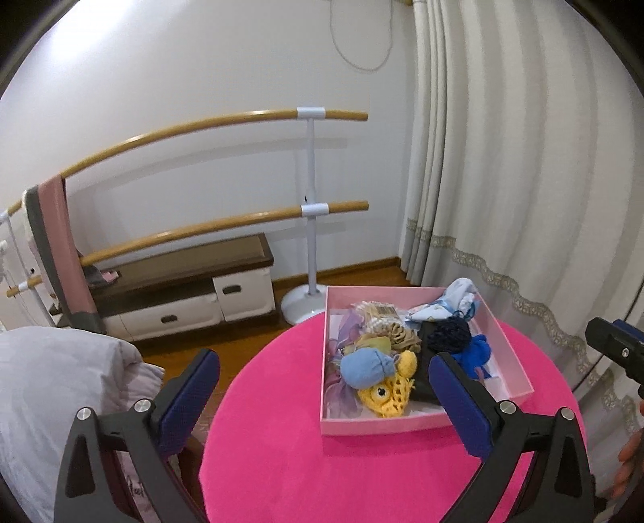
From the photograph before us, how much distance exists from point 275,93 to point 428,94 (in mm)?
822

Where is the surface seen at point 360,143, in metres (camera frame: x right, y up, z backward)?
(0.256, 0.800, -1.354)

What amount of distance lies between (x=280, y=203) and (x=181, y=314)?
80.7 cm

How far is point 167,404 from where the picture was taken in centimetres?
6.6

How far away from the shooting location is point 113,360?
1.290 feet

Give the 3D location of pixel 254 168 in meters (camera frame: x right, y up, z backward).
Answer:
(-0.330, 0.581, -1.243)

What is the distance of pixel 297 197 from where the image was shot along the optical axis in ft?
4.65

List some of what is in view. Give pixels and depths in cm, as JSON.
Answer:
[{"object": "yellow crochet toy", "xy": [389, 392], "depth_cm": 26.6}, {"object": "round pink table", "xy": [306, 462], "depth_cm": 22.2}, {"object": "light blue pouch", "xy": [366, 368], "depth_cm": 26.8}]

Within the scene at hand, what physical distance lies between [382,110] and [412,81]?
0.33 metres

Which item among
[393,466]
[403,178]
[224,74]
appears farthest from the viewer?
[403,178]

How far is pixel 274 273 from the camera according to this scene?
1.62 meters

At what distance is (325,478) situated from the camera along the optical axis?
206mm

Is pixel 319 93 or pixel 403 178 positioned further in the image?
pixel 403 178

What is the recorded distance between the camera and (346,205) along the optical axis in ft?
3.83

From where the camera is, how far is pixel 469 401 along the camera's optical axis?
0.230ft

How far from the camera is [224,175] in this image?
120.8cm

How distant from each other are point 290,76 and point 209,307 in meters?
1.26

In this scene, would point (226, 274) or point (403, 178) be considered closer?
point (226, 274)
